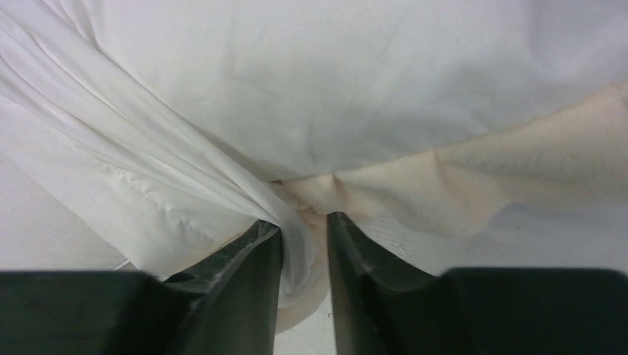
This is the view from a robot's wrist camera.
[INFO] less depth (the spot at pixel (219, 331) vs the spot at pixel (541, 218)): The spot at pixel (219, 331)
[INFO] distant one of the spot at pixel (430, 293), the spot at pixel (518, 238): The spot at pixel (518, 238)
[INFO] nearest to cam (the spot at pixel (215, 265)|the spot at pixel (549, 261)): The spot at pixel (215, 265)
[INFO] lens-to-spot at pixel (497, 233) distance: 10.5 inches
